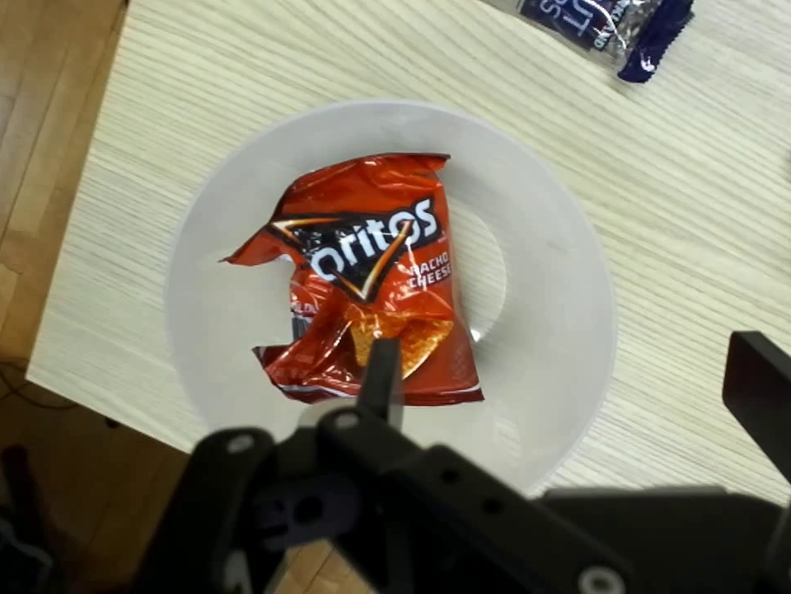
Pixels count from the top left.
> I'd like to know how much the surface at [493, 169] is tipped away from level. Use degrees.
around 66°
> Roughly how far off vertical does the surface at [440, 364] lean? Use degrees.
around 52°
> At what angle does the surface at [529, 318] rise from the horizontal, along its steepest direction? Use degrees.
around 42°
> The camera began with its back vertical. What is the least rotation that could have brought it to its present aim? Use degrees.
around 70°
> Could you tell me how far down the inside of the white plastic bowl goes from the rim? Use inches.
around 3.4 inches
